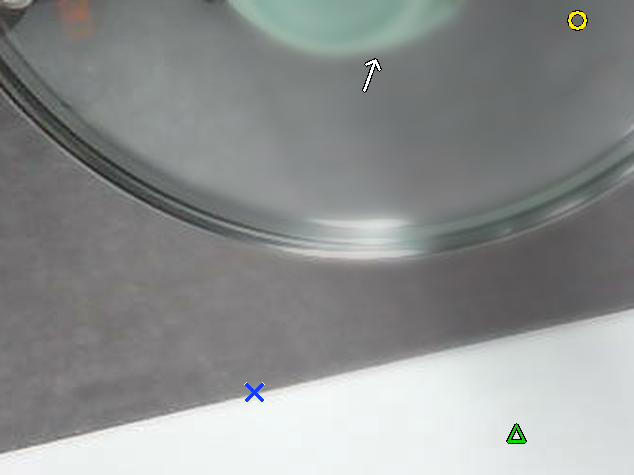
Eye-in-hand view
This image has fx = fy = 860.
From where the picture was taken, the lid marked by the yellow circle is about 16.3 centimeters away.
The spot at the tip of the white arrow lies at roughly 17.5 centimeters from the camera.
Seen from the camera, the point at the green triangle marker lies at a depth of 48.0 centimeters.
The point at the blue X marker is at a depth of 58.7 centimeters.
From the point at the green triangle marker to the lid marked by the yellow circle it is 35.4 centimeters.
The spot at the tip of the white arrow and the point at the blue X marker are 43.8 centimeters apart.
